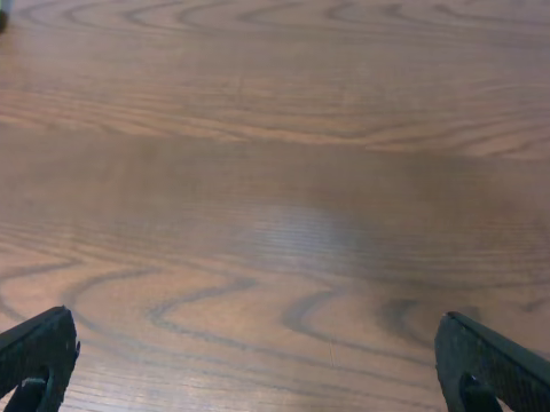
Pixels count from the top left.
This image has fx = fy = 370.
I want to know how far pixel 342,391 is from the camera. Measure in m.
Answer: 0.336 m
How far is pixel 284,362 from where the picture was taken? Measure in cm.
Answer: 34.8 cm
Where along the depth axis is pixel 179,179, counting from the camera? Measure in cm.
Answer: 44.6 cm
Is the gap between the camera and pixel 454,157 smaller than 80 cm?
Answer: yes
